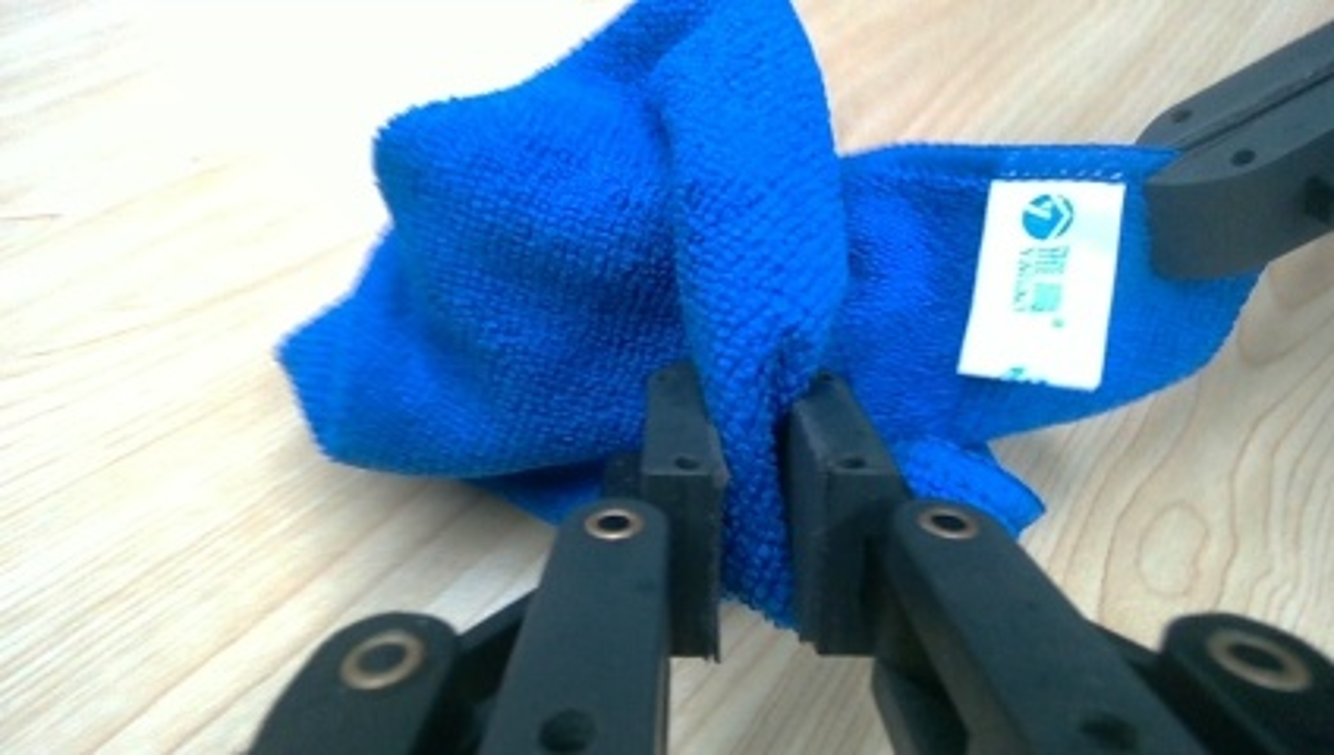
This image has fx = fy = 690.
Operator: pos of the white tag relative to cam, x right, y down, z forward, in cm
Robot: (6.1, -0.7, 11.2)
